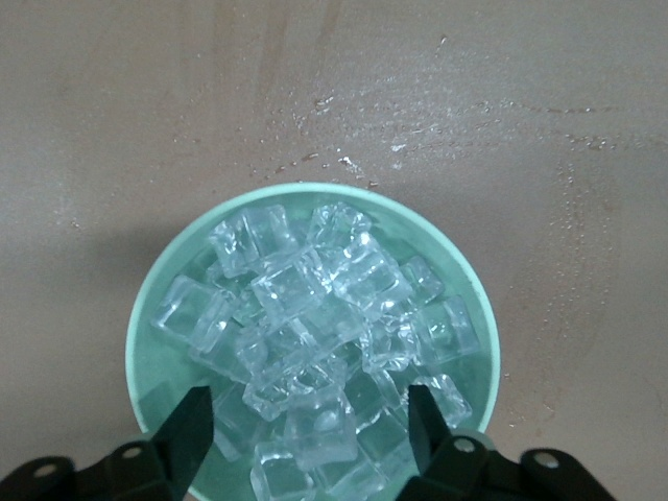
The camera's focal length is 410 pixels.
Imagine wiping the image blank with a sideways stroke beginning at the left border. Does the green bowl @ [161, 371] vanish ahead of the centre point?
yes
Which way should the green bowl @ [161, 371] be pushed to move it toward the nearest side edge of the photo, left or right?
left
